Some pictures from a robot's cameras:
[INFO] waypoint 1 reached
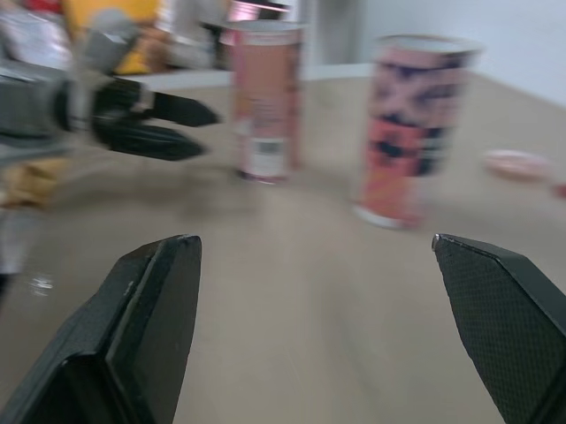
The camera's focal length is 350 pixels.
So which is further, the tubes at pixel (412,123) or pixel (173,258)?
tubes at pixel (412,123)

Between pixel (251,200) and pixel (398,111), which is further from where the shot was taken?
pixel (251,200)

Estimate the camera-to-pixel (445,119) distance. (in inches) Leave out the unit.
10.7

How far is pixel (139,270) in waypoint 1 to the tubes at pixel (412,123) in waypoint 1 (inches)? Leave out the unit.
9.8

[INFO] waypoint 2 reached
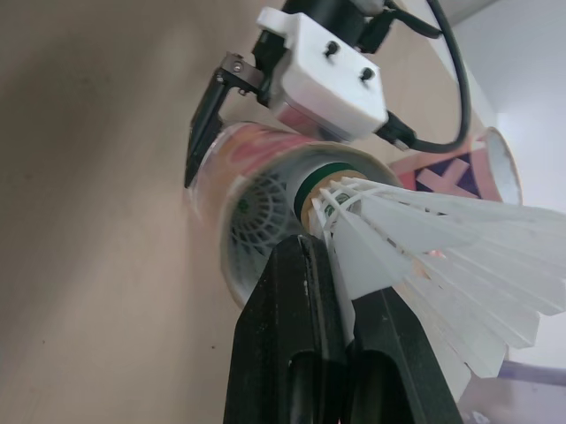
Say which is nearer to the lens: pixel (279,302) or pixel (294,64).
pixel (279,302)

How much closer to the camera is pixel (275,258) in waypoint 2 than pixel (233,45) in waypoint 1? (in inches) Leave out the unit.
9.4

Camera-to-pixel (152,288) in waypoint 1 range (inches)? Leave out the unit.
2.6

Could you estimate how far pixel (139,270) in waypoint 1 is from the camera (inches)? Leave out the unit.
2.7

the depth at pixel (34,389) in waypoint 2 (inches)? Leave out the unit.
6.6

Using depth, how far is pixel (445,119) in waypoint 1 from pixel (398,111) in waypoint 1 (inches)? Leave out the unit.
1.7

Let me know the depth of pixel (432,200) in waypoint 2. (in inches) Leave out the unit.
3.2

